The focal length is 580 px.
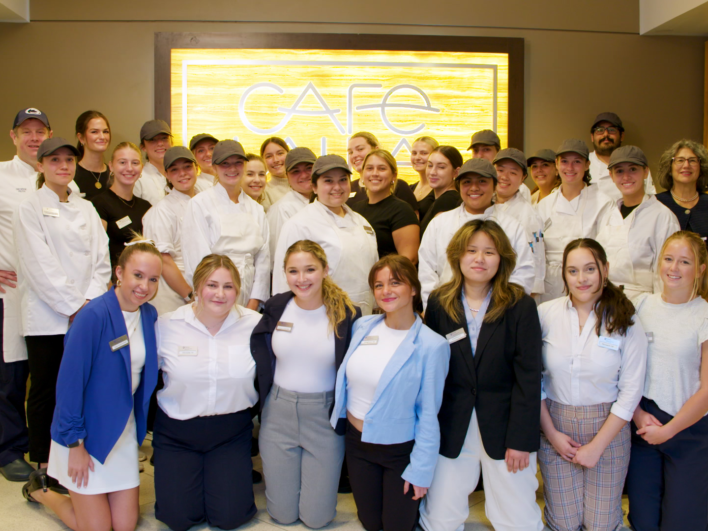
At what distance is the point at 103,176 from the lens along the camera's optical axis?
362 centimetres

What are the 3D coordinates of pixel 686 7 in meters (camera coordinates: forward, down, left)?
(3.84, -1.71, -2.20)

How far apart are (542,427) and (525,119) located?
256cm

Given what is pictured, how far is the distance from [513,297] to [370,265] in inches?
31.5

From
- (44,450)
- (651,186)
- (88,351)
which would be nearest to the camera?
(88,351)

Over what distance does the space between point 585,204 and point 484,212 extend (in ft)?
2.26

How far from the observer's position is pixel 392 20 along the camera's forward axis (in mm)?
4139

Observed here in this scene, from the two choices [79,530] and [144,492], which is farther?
[144,492]

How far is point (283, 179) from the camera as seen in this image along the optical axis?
392cm

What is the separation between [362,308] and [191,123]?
207cm

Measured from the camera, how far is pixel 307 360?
8.14 feet

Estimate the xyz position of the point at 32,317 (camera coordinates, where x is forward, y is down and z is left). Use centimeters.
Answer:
(269, 24, 148)

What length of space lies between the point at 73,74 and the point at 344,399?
10.3ft

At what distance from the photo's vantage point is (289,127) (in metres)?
4.18

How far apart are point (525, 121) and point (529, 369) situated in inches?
98.0

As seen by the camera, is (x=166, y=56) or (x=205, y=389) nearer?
(x=205, y=389)

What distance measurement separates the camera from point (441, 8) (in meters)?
4.16

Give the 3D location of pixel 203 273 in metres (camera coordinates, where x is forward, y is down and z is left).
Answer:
(2.44, 0.03, 0.63)

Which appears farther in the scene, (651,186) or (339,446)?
(651,186)

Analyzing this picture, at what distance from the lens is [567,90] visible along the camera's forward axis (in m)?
4.24

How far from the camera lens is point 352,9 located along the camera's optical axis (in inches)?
162

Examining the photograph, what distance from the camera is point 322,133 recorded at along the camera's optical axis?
419cm

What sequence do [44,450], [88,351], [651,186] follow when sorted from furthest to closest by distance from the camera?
[651,186] → [44,450] → [88,351]
